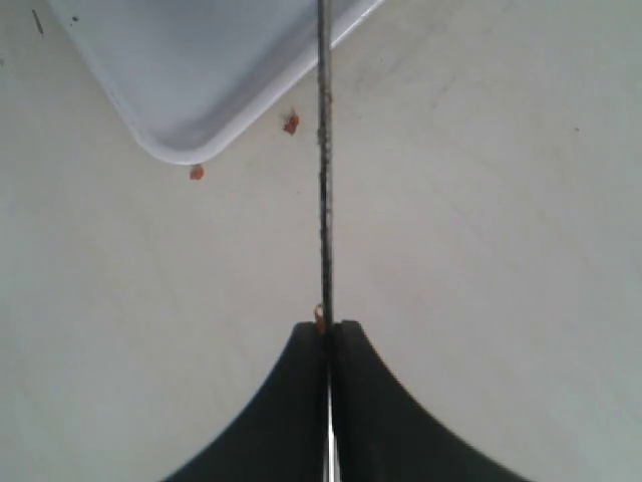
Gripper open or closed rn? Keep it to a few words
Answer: closed, or nearly so
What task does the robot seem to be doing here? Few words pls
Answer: handling a thin metal rod
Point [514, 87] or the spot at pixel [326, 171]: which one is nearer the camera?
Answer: Point [514, 87]
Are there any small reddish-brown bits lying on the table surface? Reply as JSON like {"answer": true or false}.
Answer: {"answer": true}
